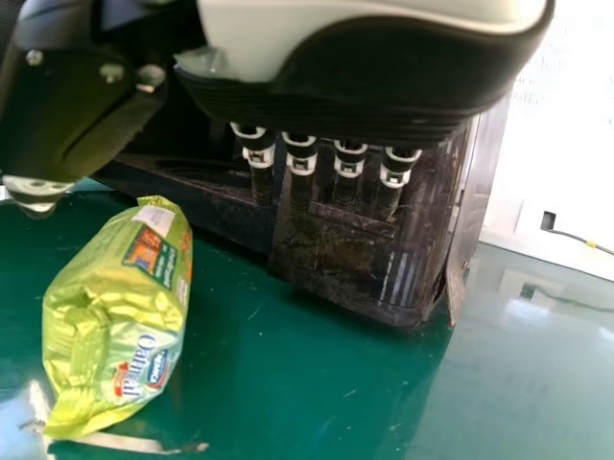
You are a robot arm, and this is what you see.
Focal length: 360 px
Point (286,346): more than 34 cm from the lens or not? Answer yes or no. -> no
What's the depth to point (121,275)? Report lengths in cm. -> roughly 10.2 cm
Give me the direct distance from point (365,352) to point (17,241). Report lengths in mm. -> roughly 265 mm
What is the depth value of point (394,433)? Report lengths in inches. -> roughly 4.9 in
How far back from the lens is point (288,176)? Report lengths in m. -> roughly 0.216 m
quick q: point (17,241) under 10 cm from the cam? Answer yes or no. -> no
